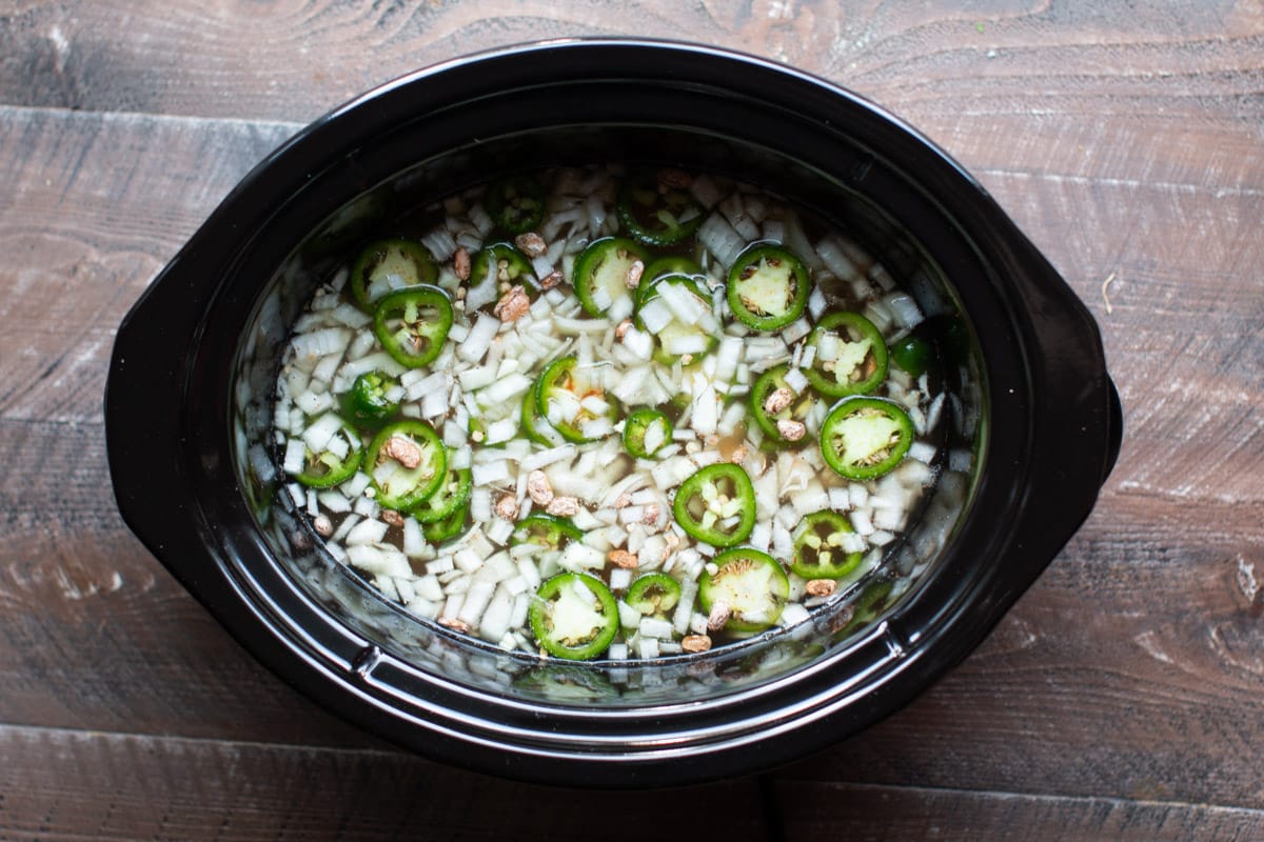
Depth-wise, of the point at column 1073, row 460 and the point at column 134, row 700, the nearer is the point at column 1073, row 460.
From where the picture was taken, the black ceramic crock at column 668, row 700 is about 561mm away.
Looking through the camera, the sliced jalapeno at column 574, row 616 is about 615mm away.
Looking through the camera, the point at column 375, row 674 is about 546mm away.
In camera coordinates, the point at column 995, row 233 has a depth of 525mm.
